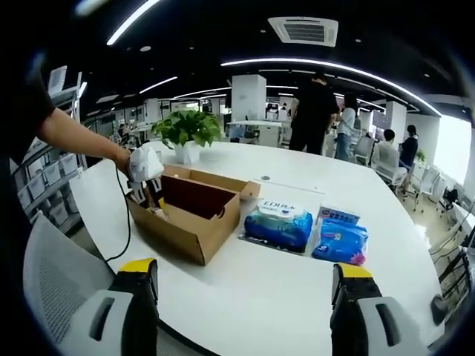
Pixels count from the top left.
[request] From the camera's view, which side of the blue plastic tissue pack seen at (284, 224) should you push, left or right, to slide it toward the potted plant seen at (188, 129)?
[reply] right
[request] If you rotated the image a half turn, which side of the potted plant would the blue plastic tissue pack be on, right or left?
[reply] left
